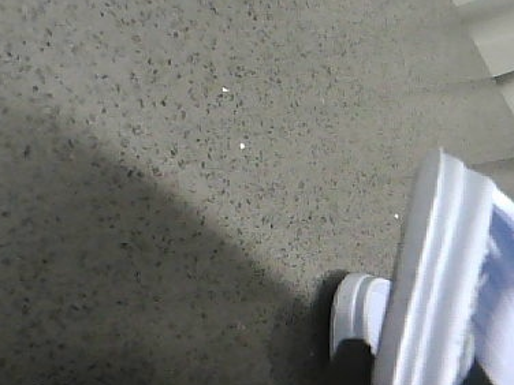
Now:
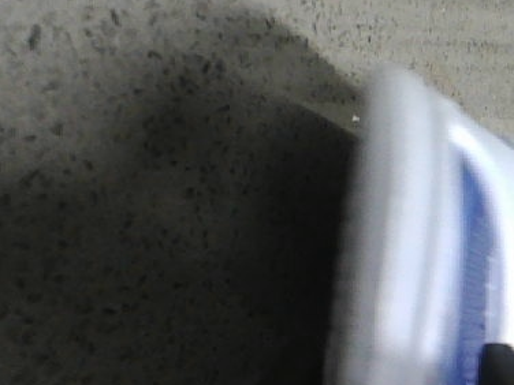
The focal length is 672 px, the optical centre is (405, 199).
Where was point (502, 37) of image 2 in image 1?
[395, 170]
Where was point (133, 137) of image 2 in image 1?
[82, 203]
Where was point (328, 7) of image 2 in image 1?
[218, 140]
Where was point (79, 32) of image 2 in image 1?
[48, 144]
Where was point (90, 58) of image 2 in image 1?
[55, 157]
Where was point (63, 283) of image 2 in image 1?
[42, 279]
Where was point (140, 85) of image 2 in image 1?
[85, 174]
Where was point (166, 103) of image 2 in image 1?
[102, 186]
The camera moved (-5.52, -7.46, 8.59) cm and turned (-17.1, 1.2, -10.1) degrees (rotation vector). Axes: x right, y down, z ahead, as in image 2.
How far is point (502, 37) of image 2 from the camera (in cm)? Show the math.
Match in image 1: (395, 170)
Lens distortion: small
With the camera's turn undone = (395, 170) rotated by (17.1, -1.2, 10.1) degrees = (404, -42)
Disparity in x = 404 - 502 = -98 px
Pixels from centre = 404 - 405 = -1 px
Depth = (focal length * move right - pixels from centre * move ahead) / disparity = (672 * (-5.52) - (-1) * 8.59) / (-98) = (-3709.44 - (-8.59)) / (-98) = -3700.85 / (-98) = 37.8 cm
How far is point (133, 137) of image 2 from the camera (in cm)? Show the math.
Match in image 1: (82, 203)
Lens distortion: small
With the camera's turn undone = (82, 203) rotated by (17.1, -1.2, 10.1) degrees = (68, -67)
Disparity in y = -67 - 137 = -204 px
Pixels from centre = -67 - 199 = -266 px
Depth = (focal length * move down - pixels from centre * move ahead) / disparity = (672 * (-7.46) - (-266) * 8.59) / (-204) = (-5013.12 - (-2284.94)) / (-204) = -2728.18 / (-204) = 13.4 cm
